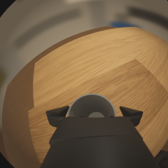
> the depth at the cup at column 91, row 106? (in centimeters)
17.3cm
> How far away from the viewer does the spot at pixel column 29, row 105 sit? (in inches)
57.2in
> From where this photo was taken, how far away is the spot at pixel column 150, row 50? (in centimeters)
31.0cm
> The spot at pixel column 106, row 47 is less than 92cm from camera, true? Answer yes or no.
yes
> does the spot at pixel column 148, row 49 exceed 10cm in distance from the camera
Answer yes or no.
yes
